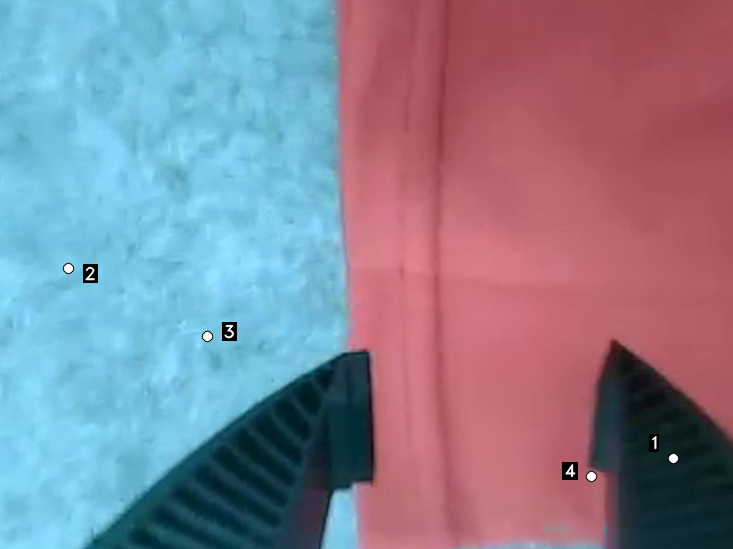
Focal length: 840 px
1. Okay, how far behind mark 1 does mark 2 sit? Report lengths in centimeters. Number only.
8.3
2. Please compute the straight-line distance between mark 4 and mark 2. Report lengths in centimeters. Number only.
12.0
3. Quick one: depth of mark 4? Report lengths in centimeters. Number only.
18.0
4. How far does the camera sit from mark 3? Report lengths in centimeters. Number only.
18.5
